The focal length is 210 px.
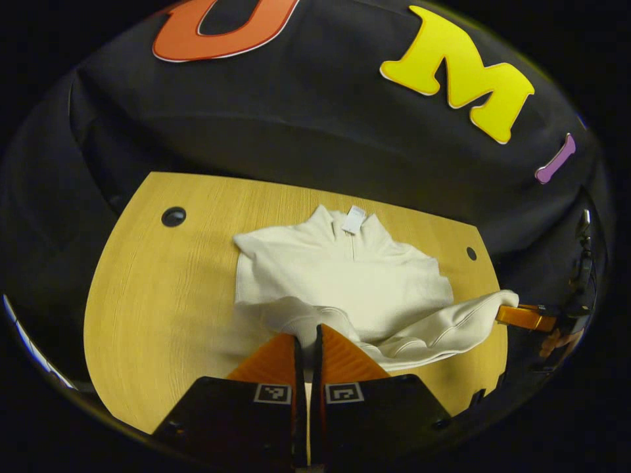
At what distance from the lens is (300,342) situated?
0.125 m

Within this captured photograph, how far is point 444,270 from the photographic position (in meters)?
0.506

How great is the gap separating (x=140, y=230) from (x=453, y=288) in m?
0.784

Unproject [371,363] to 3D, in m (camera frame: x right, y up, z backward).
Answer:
(0.031, -0.078, -0.092)

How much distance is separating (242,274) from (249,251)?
4.6cm

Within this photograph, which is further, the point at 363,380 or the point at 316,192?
the point at 316,192

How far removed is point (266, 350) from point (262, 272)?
0.228 meters

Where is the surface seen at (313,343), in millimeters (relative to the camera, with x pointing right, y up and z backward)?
(-1, -82, -125)

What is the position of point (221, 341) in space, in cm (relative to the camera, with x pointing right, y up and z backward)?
(-14.1, -17.9, -25.8)

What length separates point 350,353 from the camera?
0.105m

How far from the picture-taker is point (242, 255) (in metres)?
0.350

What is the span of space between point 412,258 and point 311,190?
310 mm

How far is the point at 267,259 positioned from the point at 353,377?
0.930ft

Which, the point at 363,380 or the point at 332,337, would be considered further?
the point at 332,337

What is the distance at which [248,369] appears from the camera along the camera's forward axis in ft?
0.278

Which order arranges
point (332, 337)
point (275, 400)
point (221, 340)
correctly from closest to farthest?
1. point (275, 400)
2. point (332, 337)
3. point (221, 340)

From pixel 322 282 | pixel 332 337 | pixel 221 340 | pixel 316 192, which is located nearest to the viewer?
pixel 332 337

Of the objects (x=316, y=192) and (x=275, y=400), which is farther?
(x=316, y=192)

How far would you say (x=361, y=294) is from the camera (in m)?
0.364

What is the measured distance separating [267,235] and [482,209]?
2.374 feet

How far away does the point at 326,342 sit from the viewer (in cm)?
11.9

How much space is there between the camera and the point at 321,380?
3.09 inches

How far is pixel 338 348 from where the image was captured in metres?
0.111
